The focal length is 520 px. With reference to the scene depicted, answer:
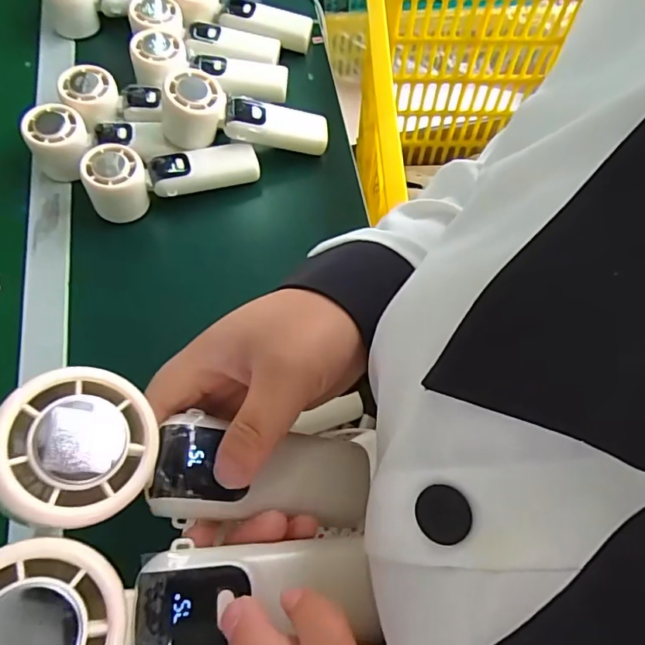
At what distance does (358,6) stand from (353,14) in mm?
51

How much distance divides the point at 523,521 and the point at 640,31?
6.34 inches

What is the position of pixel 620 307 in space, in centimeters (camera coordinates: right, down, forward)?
(7.7, -0.4, 13.3)

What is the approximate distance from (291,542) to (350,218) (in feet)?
1.395

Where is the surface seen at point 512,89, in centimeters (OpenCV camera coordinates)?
(28.3, -34.7, 76.9)

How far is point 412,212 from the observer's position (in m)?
0.288

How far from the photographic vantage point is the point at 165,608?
7.21 inches

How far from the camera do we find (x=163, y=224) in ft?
1.759

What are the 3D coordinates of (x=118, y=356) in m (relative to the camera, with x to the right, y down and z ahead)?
(-0.196, 0.033, 0.495)

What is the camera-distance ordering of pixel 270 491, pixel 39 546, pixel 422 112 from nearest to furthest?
pixel 39 546 < pixel 270 491 < pixel 422 112

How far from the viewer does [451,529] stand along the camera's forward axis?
0.169m

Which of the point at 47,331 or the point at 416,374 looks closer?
the point at 416,374

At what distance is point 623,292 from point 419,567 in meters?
0.109

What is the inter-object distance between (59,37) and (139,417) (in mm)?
623

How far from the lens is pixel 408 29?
684 mm

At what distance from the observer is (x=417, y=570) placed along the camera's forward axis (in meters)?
0.174

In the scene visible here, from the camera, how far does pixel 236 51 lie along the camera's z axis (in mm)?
582

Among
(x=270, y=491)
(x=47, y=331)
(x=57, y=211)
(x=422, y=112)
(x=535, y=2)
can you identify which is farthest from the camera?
(x=422, y=112)

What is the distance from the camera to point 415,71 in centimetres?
73.5

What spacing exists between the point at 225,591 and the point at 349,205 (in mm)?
458

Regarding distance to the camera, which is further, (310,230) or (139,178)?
(310,230)

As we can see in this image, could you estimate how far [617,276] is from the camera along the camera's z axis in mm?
135

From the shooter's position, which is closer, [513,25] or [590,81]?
[590,81]
